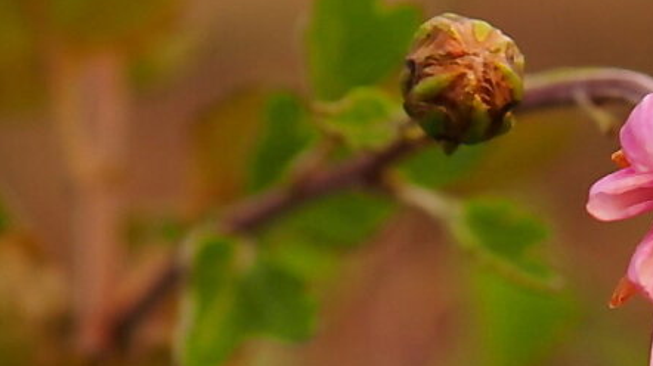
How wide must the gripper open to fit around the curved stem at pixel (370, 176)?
0.1 inches
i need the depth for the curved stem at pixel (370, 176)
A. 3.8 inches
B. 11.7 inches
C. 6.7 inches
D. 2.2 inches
C. 6.7 inches
